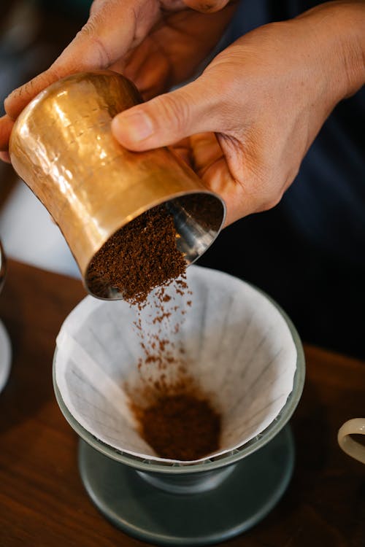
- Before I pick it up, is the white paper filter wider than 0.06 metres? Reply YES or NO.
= YES
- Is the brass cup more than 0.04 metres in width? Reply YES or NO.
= YES
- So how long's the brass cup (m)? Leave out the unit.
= 0.087
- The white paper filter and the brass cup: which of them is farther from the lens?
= white paper filter
